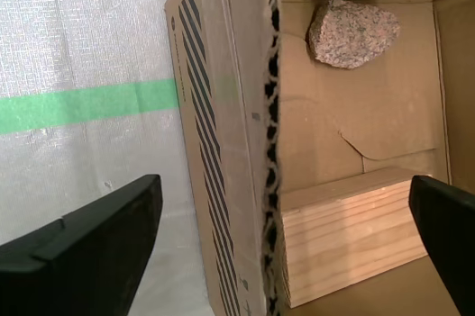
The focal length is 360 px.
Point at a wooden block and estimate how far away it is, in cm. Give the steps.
Location: (350, 231)
Opposite edges: (337, 181), (362, 280)
Span in pixels = √((362 − 337)² + (280 − 181)²) = 102 px
Real span ≈ 6.8 cm
Depth = focal length × real span / span in pixels = 360 × 6.8 / 102 = 24.0 cm
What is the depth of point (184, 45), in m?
0.191
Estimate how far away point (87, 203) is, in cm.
20.8
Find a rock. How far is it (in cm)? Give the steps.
Location: (350, 33)
Opposite edges: (346, 68), (359, 3)
Span in pixels = √((359 − 346)² + (68 − 3)²) = 66 px
Real span ≈ 4.5 cm
Depth = focal length × real span / span in pixels = 360 × 4.5 / 66 = 24.5 cm
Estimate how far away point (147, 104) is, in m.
0.221
